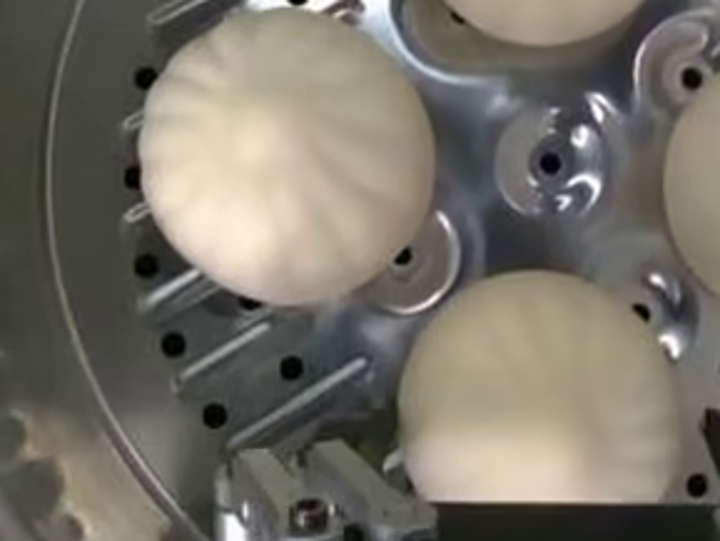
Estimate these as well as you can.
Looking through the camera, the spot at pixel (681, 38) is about 231 millimeters away.
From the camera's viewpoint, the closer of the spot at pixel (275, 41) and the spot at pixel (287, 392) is the spot at pixel (275, 41).
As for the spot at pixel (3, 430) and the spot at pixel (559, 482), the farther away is the spot at pixel (559, 482).
